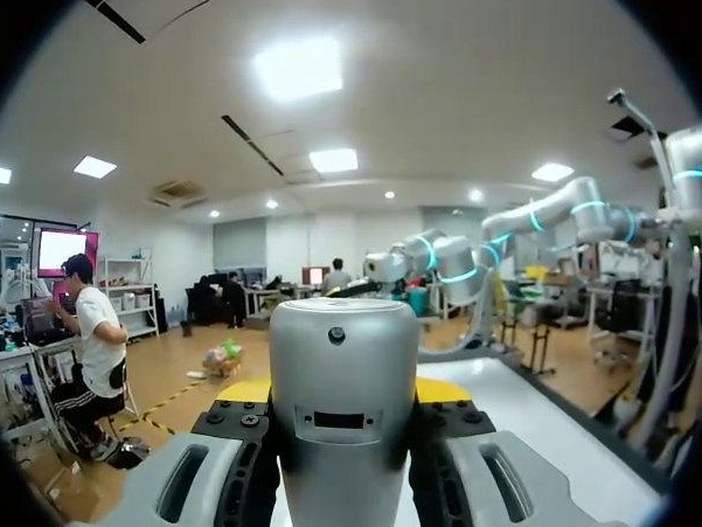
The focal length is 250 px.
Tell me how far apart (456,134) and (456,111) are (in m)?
0.504

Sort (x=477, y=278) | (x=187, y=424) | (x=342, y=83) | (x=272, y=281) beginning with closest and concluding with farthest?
(x=477, y=278) → (x=187, y=424) → (x=342, y=83) → (x=272, y=281)

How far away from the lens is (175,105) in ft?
4.836

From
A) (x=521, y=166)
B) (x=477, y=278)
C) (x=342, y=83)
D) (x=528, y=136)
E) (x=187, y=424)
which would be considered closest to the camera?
(x=477, y=278)

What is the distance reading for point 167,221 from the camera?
164.34 inches

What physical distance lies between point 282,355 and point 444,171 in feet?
13.405

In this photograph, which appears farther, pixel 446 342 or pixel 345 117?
pixel 446 342

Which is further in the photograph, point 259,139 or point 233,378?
point 259,139

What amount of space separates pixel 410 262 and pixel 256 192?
4.151 metres

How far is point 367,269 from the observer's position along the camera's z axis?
24.31 inches

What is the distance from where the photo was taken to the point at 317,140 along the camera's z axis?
270.2 cm

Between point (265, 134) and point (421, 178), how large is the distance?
8.481 ft

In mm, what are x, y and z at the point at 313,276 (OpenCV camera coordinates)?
(-754, 259, 4964)

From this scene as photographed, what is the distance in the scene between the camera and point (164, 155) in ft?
7.263

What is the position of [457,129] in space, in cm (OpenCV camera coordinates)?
(122.4, -156.1, 236.7)

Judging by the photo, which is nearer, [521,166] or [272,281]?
[521,166]

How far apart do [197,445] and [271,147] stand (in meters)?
3.194

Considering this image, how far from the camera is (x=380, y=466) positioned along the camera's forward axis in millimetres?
62

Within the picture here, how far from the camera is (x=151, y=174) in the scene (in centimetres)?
253.7

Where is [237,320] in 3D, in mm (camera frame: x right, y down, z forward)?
(-2419, 1209, 4799)

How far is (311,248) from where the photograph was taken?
513.4cm

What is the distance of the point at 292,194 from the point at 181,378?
345.6 cm

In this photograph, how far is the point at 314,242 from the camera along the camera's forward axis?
16.849 ft
